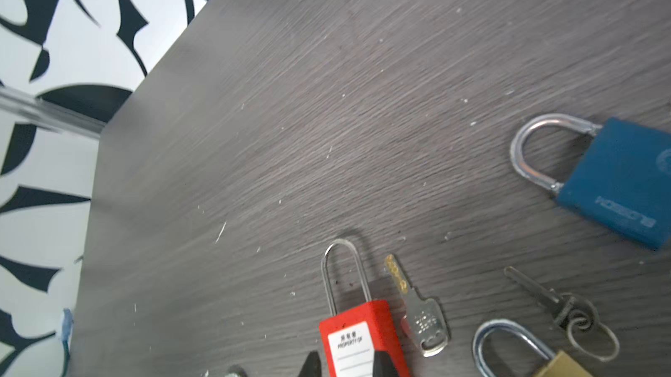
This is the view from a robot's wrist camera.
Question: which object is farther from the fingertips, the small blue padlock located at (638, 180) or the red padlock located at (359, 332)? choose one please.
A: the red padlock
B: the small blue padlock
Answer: B

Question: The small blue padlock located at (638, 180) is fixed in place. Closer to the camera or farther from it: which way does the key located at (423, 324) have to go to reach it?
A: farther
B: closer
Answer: B

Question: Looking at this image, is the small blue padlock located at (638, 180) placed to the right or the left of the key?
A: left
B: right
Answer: B

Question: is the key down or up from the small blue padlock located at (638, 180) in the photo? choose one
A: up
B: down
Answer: B

